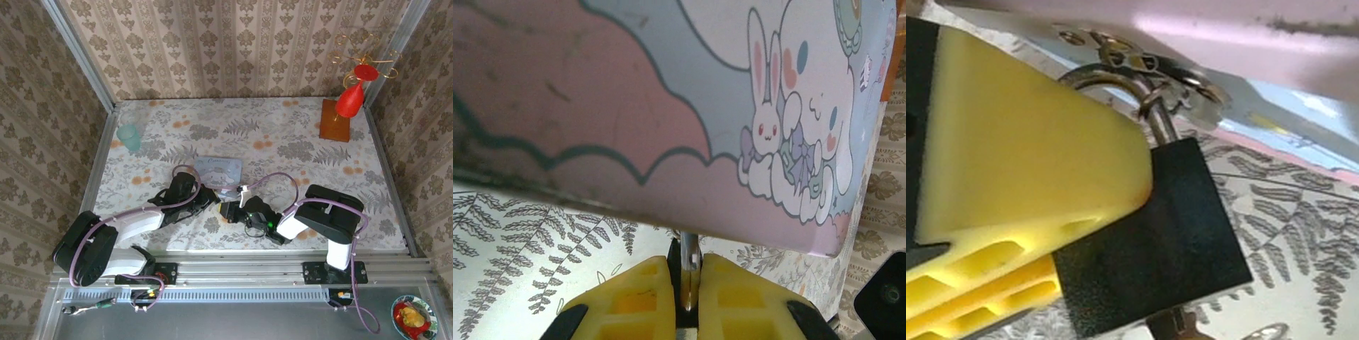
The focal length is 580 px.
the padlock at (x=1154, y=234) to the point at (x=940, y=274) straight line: 3.4 centimetres
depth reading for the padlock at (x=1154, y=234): 9.6 centimetres
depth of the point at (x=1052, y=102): 9.3 centimetres
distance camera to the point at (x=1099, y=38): 10.0 centimetres
